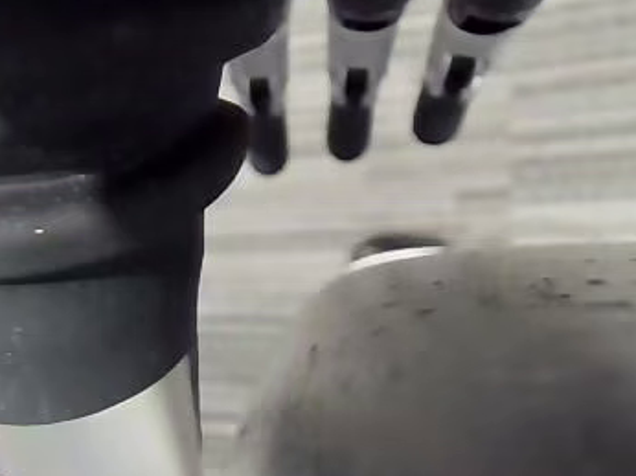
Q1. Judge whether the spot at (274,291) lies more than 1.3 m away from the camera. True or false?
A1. false

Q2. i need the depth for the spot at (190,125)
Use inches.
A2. around 2.6 in

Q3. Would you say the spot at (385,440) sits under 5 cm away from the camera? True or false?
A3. false

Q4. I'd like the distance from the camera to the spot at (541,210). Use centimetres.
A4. around 55.5 cm

